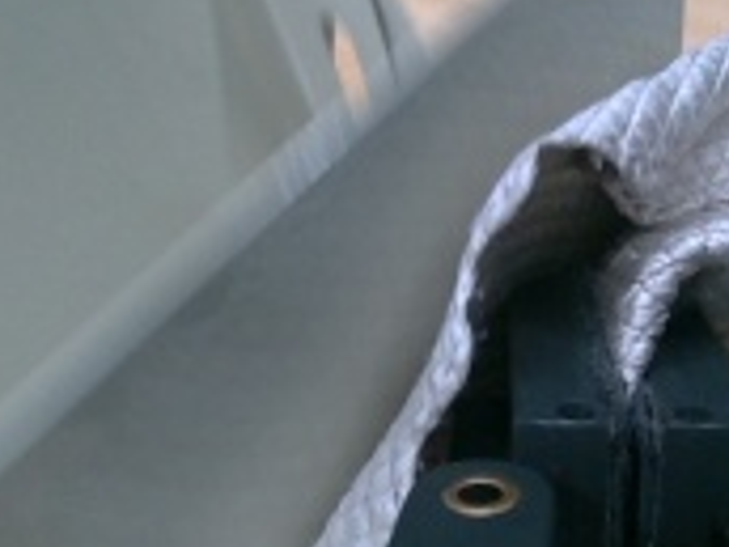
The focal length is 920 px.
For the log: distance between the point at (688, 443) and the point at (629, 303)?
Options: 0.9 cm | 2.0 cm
2.0 cm
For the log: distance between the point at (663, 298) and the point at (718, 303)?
0.8 cm.
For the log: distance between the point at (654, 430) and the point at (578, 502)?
0.9 cm.
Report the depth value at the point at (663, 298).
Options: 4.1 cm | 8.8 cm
8.8 cm
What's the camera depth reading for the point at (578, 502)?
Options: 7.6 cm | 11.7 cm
7.6 cm
